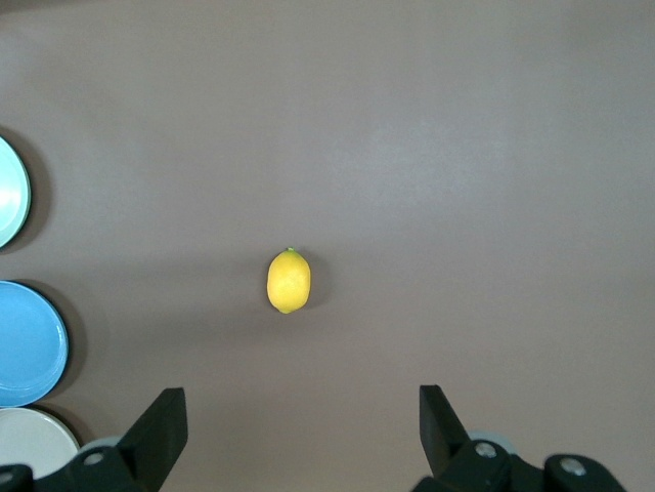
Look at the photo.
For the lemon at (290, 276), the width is 5.6 centimeters.
